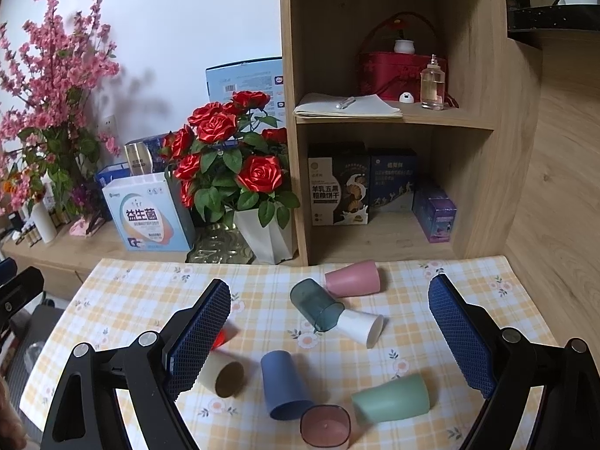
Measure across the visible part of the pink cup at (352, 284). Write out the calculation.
Actual span ≈ 6.6 cm
Edges: (348, 265), (356, 296)
Apparent span = sqrt((356 - 348)^2 + (296 - 265)^2) = 32 px
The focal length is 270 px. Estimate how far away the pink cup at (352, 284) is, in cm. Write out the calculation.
Distance from the camera = focal length * actual span / apparent span = 270 * 6.6 / 32 = 55.7 cm
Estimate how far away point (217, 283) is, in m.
0.099
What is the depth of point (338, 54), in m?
0.698
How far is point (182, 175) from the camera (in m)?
0.449
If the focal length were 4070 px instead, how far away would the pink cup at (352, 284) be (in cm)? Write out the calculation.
Distance from the camera = focal length * actual span / apparent span = 4070 * 6.6 / 32 = 839.4 cm
